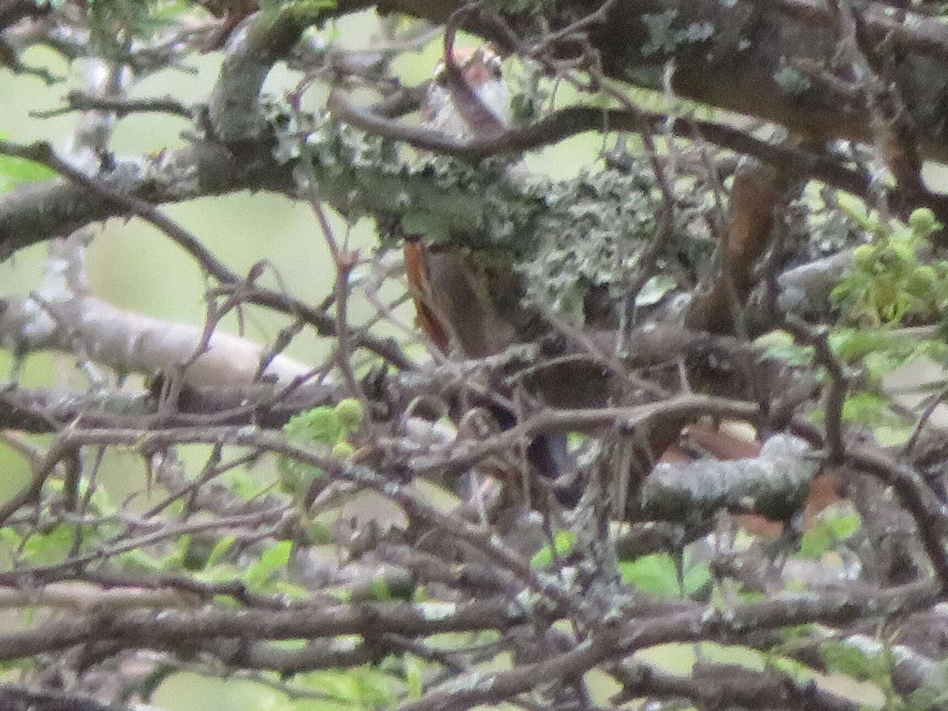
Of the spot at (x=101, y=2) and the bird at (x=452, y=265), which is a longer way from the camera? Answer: The more distant is the bird at (x=452, y=265).
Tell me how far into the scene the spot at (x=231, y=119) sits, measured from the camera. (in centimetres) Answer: I'd estimate 63.4 centimetres.
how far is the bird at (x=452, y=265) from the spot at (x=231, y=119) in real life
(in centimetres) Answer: Close to 9.7 centimetres.
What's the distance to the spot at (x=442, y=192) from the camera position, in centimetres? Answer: The depth is 65.1 centimetres.
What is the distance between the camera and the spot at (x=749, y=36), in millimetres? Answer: Estimated at 555 millimetres.
